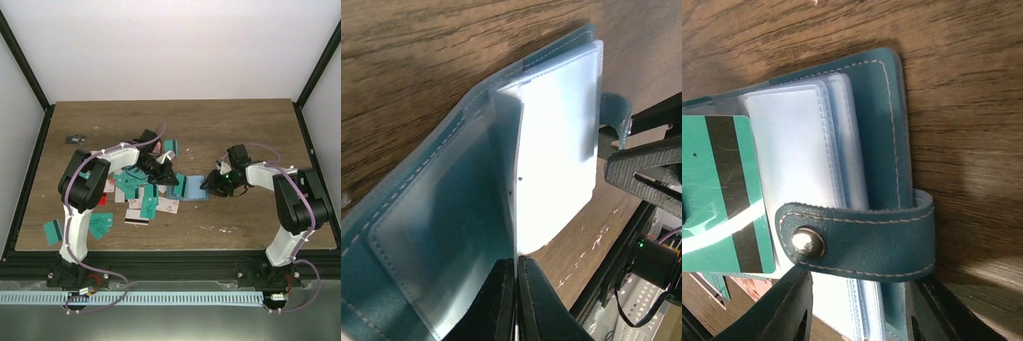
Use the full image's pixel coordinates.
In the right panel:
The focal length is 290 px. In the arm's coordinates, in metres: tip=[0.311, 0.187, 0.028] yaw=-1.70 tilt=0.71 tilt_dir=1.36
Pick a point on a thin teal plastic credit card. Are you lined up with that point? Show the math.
Thin teal plastic credit card: at (692, 170)
Spot straight below the gripper: (858, 282)
Error right in the image ≈ -0.088 m
Error up in the image ≈ 0.022 m
Image right, in the arm's axes = (cos(yaw), sin(yaw)) = (cos(-1.70), sin(-1.70)) = (-0.129, -0.992)
Image up, in the arm's axes = (-sin(yaw), cos(yaw)) = (0.992, -0.129)
Move = error right * image right + error up * image up = -0.088 * (-0.129, -0.992) + 0.022 * (0.992, -0.129) = (0.033, 0.084) m
Target = tip + move = (0.311, 0.187) + (0.033, 0.084) = (0.344, 0.271) m
Distance to move = sqrt(0.033^2 + 0.084^2) = 0.090 m
Lined up (within 0.02 m)? 0.090 >= 0.02, so no
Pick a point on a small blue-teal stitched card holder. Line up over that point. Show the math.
Small blue-teal stitched card holder: at (878, 126)
Spot straight below the gripper: (858, 282)
Error right in the image ≈ 0.000 m
Error up in the image ≈ 0.050 m
Image right, in the arm's axes = (cos(yaw), sin(yaw)) = (cos(-1.70), sin(-1.70)) = (-0.129, -0.992)
Image up, in the arm's axes = (-sin(yaw), cos(yaw)) = (0.992, -0.129)
Move = error right * image right + error up * image up = 0.000 * (-0.129, -0.992) + 0.050 * (0.992, -0.129) = (0.050, -0.006) m
Target = tip + move = (0.311, 0.187) + (0.050, -0.006) = (0.361, 0.181) m
Distance to move = sqrt(0.050^2 + (-0.006)^2) = 0.050 m
Lined up already (within 0.02 m)? 0.050 >= 0.02, so no
